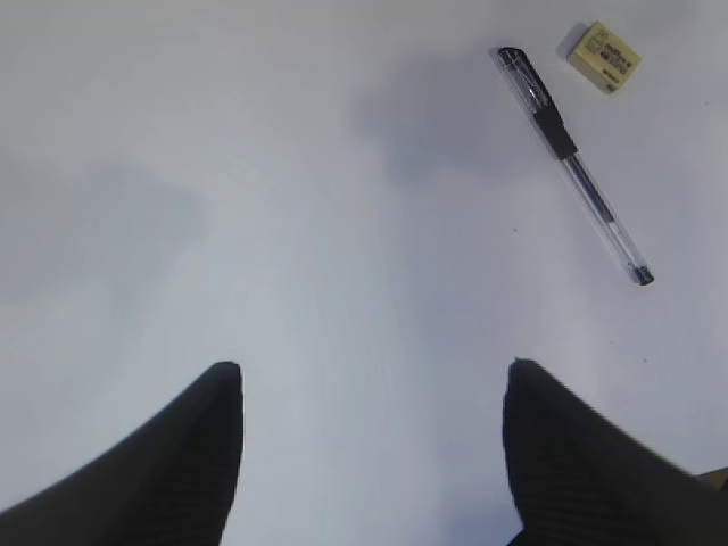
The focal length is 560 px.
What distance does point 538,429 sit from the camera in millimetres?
99

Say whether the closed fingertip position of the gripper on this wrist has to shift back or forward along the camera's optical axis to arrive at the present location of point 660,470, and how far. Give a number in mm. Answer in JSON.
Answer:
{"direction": "back", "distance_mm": 43}

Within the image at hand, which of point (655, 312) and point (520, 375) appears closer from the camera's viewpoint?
point (520, 375)

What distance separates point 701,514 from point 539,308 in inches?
9.88

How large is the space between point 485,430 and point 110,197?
0.235m

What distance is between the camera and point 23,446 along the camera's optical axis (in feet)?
0.948

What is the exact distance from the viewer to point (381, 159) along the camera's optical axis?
30.2 centimetres

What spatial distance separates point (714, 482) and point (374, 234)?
9.43 inches

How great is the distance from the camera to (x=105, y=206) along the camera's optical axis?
291mm

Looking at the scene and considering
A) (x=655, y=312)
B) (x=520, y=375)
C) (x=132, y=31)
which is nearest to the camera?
(x=520, y=375)

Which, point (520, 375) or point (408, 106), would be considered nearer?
point (520, 375)

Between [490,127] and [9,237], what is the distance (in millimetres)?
258

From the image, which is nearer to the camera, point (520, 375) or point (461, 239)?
point (520, 375)

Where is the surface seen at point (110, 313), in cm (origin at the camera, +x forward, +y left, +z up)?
(29.2, 13.1, -3.0)

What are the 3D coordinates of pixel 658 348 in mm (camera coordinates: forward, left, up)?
(316, -165, -53)

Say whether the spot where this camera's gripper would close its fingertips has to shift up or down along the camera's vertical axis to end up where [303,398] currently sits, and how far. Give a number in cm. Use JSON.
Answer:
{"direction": "down", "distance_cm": 4.5}

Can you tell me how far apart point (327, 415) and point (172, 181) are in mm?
149

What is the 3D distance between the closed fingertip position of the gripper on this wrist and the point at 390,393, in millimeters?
189

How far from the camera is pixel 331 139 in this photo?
30.0 centimetres

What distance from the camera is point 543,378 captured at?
0.352 ft

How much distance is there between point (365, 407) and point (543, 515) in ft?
0.688

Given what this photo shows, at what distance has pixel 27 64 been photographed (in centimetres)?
28.7

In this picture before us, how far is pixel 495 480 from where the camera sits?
0.309 metres

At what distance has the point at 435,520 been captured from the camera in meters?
0.306

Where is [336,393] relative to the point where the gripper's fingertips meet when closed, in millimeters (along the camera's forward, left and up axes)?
(181, 17, -43)

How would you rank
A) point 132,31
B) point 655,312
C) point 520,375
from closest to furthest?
point 520,375
point 132,31
point 655,312

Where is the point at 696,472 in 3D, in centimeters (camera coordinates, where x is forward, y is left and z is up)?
(31.9, -18.8, -12.3)
